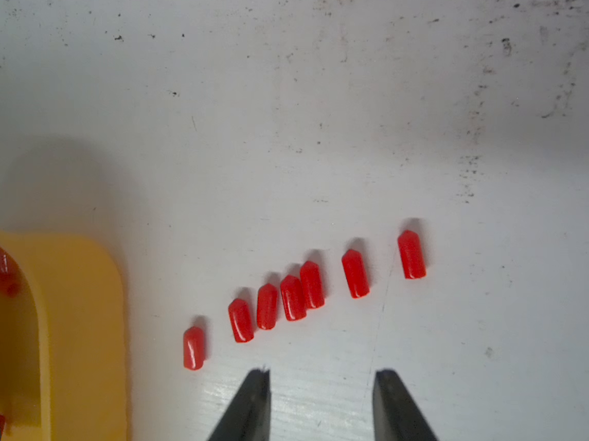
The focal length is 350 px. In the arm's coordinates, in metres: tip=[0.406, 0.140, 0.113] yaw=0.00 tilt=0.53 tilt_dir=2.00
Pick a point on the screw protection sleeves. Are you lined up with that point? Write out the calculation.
Screw protection sleeves: at (355, 274)
Where the gripper would land: (357, 293)
Error right in the image ≈ -0.002 m
Error up in the image ≈ 0.010 m
Image right, in the arm's axes = (cos(yaw), sin(yaw)) = (cos(0.00), sin(0.00)) = (1.000, 0.000)
Image up, in the arm's axes = (-sin(yaw), cos(yaw)) = (0.000, 1.000)
Move = error right · image right + error up · image up = -0.002 · (1.000, 0.000) + 0.010 · (0.000, 1.000) = (-0.002, 0.010) m
Target = tip + move = (0.406, 0.140) + (-0.002, 0.010) = (0.404, 0.150) m
Length of the move = √((-0.002)² + 0.010²) = 0.010 m
Lined up (within 0.02 m)? 0.010 < 0.02, so yes
